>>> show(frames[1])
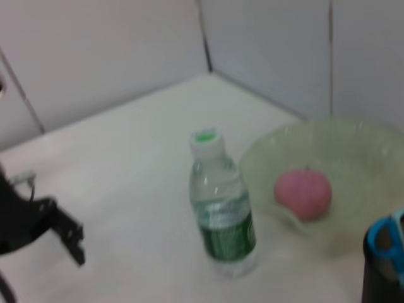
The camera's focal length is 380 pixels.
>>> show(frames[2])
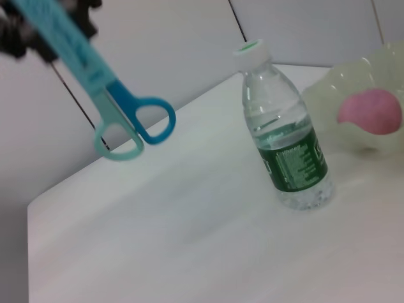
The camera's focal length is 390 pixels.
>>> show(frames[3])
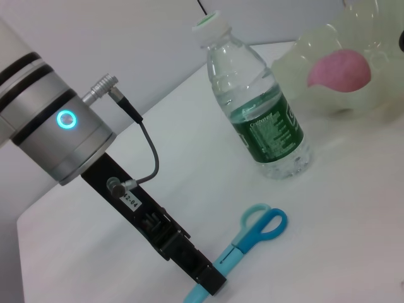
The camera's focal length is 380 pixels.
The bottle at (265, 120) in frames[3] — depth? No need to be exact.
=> 14 inches
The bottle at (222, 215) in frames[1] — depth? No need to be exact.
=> 15 inches
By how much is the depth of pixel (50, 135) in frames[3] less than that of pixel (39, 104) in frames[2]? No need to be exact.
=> 21 inches
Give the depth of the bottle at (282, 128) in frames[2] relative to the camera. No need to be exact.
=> 14 inches
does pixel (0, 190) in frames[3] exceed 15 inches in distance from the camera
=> Yes
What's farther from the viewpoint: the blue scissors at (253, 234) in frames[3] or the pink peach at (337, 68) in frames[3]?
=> The pink peach
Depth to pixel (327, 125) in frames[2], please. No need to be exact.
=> 19 inches
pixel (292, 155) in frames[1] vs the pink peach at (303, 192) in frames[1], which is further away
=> Pixel (292, 155) in frames[1]
